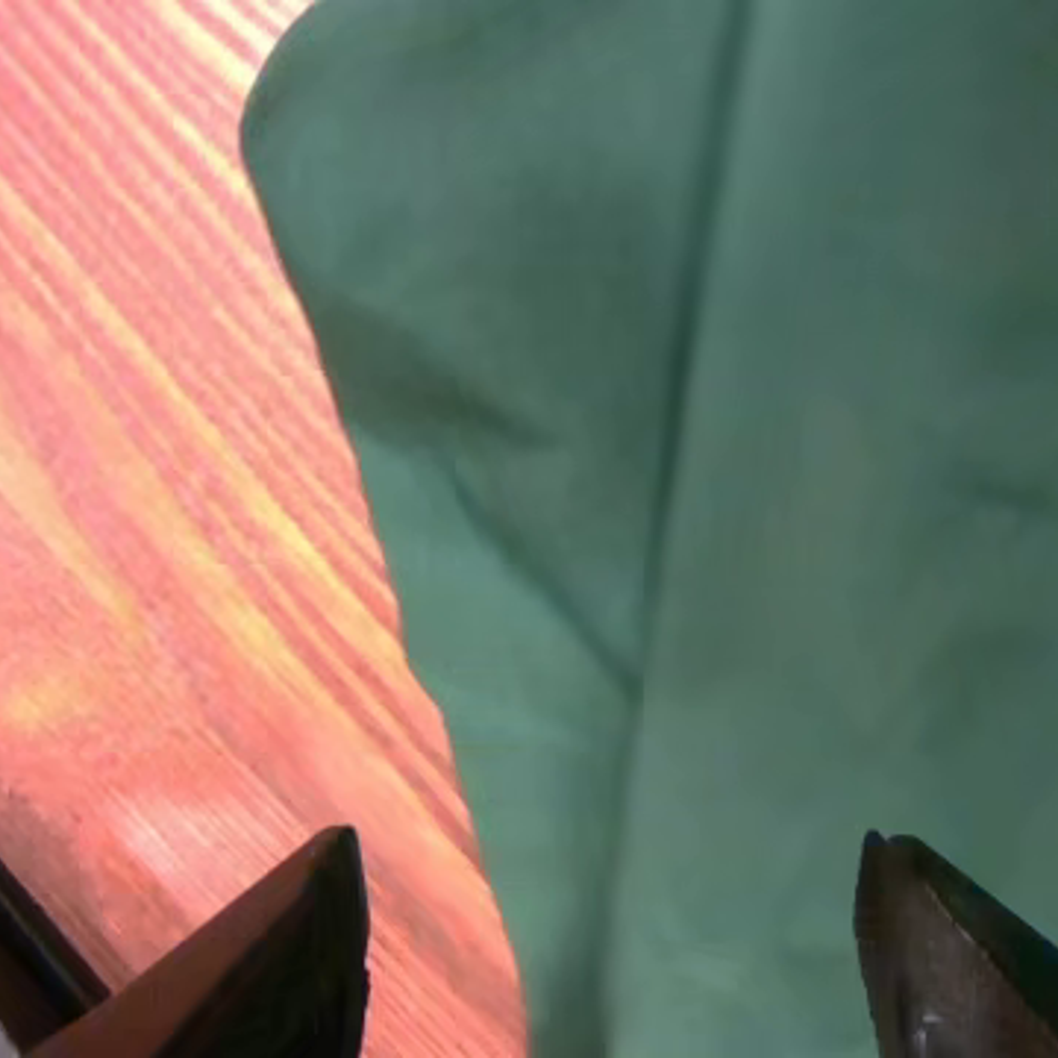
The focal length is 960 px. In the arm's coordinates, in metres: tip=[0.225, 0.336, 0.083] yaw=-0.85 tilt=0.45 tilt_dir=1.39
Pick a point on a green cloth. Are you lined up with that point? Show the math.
Green cloth: at (953, 357)
Where the gripper would land: (775, 670)
Gap right in the picture: about 0.032 m
Gap up in the picture: about 0.059 m
Picture right, in the arm's axes = (cos(yaw), sin(yaw)) = (cos(-0.85), sin(-0.85)) = (0.660, -0.751)
Picture up, in the arm's axes = (-sin(yaw), cos(yaw)) = (0.751, 0.660)
Move = gap right * picture right + gap up * picture up = 0.032 * (0.660, -0.751) + 0.059 * (0.751, 0.660) = (0.065, 0.015) m
New position = tip + move = (0.225, 0.336) + (0.065, 0.015) = (0.290, 0.351) m
Length of the move = sqrt(0.065^2 + 0.015^2) = 0.067 m
Lined up (within 0.02 m)? 0.067 >= 0.02, so no
